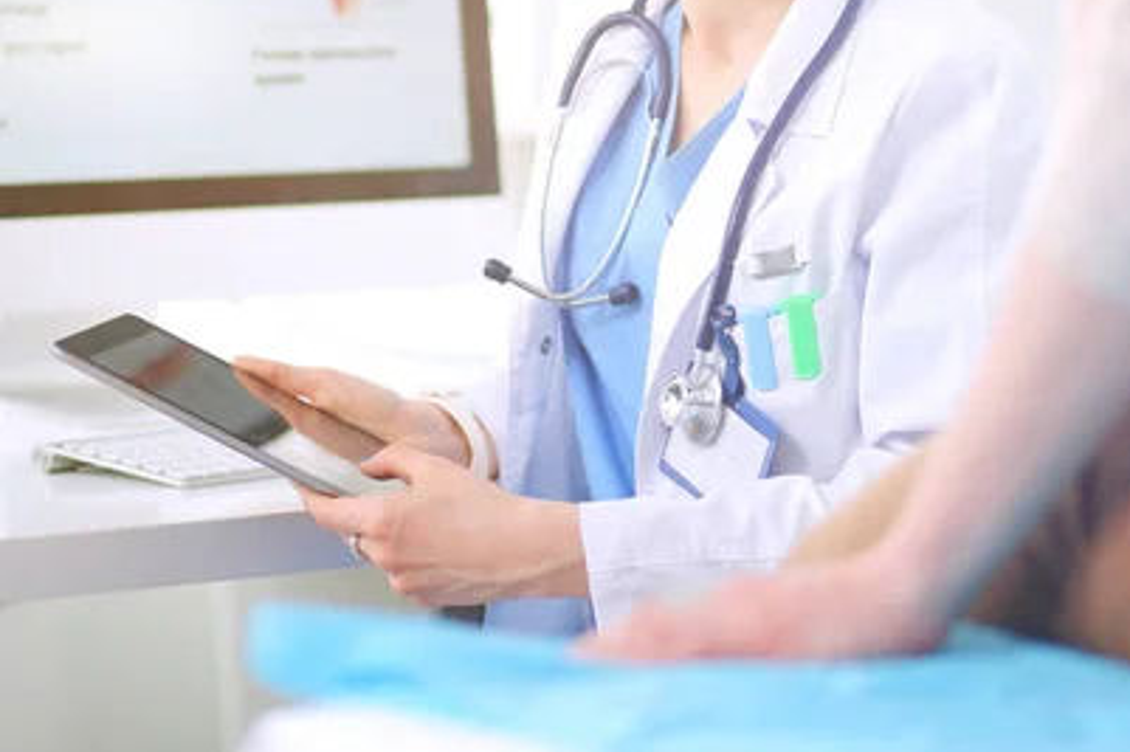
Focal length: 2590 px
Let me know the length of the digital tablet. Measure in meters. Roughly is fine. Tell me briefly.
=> The longest measurement of the digital tablet is around 0.3 m.
